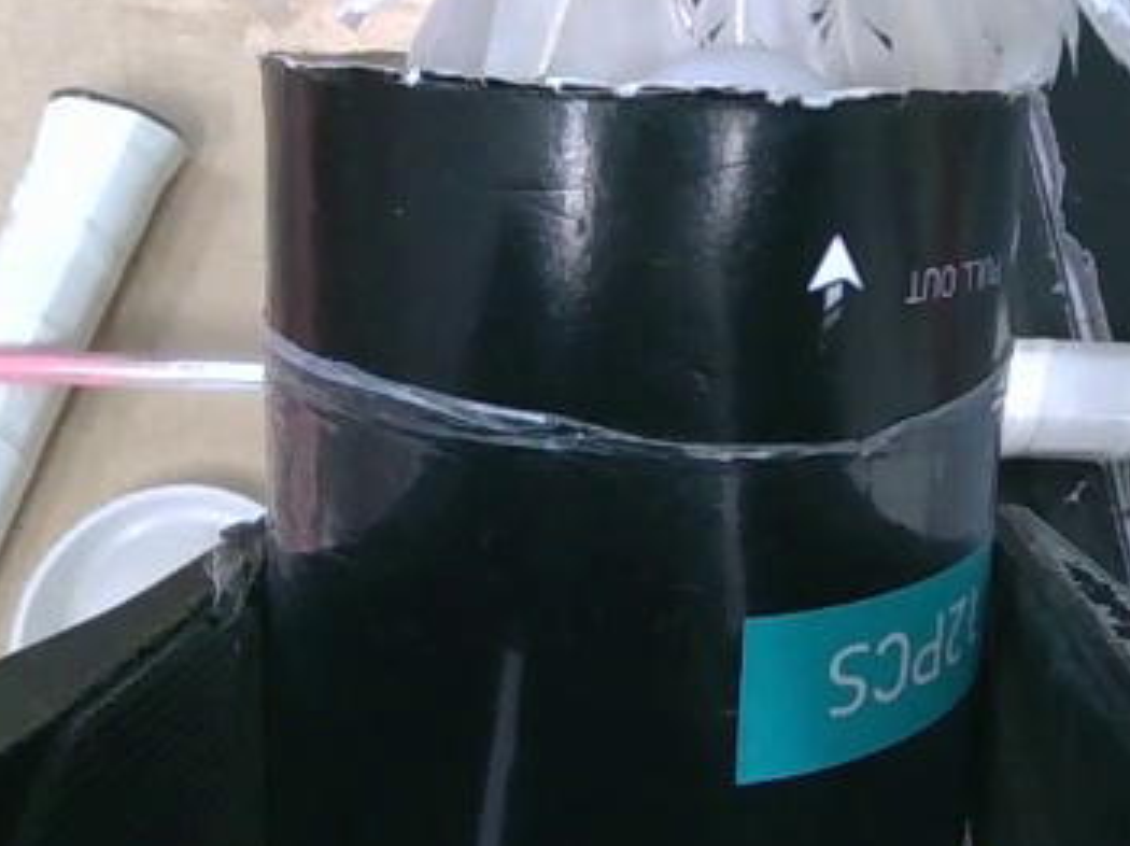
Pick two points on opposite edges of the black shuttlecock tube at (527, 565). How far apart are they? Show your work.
Actual size ≈ 5.7 cm
Edge pixels: (272, 565), (983, 565)
Apparent size = 983 - 272 = 711 px
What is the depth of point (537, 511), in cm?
9.6
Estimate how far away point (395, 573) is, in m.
0.101
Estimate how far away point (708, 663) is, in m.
0.099
